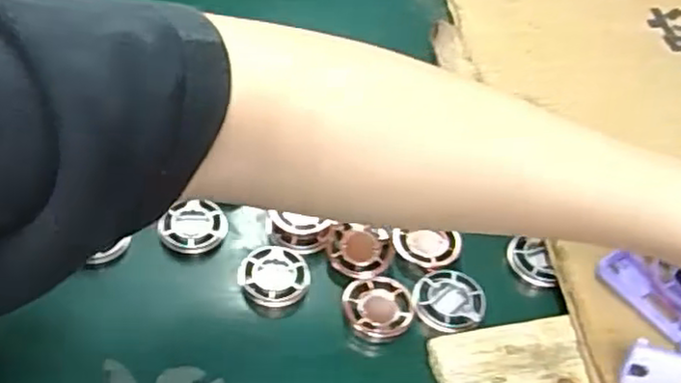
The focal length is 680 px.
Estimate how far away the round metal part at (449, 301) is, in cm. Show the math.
Edges: (413, 301), (486, 301)
Physical size ~ 4.2 cm
Size in the image = 486 - 413 = 73 px
Distance from the camera = focal length * physical size / size in the image = 680 * 4.2 / 73 = 39.1 cm
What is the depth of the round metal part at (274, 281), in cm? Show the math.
Edges: (236, 277), (311, 278)
Physical size ~ 4.4 cm
Size in the image = sqrt((311 - 236)**2 + (278 - 277)**2) = 75 px
Distance from the camera = focal length * physical size / size in the image = 680 * 4.4 / 75 = 39.9 cm
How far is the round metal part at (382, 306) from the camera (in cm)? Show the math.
Edges: (342, 310), (414, 310)
Physical size ~ 4.1 cm
Size in the image = 414 - 342 = 72 px
Distance from the camera = focal length * physical size / size in the image = 680 * 4.1 / 72 = 38.7 cm
